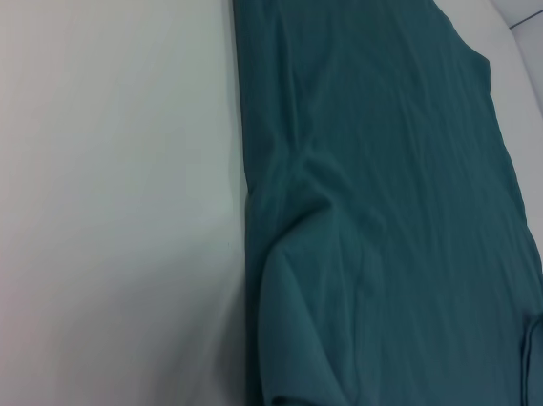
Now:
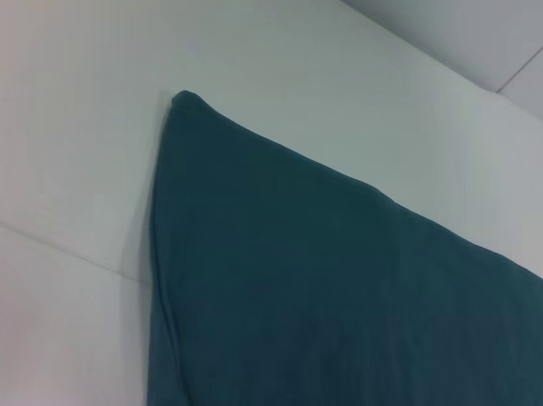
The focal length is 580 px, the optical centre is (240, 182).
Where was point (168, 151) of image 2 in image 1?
out of view
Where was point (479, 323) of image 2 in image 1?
[401, 45]
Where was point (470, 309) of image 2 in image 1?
[397, 35]
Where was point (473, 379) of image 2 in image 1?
[397, 74]
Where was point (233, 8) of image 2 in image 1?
out of view
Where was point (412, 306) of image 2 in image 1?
[367, 17]
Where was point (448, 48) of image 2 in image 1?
out of view
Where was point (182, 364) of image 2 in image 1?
out of view
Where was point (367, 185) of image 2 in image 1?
out of view
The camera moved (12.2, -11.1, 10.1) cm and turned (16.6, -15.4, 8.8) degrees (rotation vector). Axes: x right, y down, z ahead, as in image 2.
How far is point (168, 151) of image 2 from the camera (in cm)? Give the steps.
In image 1: out of view, so can't triangulate
Estimated depth ≈ 37.4 cm
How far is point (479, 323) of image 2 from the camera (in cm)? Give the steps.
In image 1: (401, 45)
Lens distortion: small
Without the rotation = (401, 45) rotated by (-16.6, 15.4, -8.8) degrees = (566, 173)
Disparity in y = 173 − 323 = -150 px
Pixels from centre = 173 − 182 = -9 px
Depth = (focal length × move down − pixels from centre × move ahead) / disparity = (580 × (-11.1) − (-9) × 10.1) / (-150) = (-6438 − (-90.9)) / (-150) = -6347.1 / (-150) = 42.3 cm
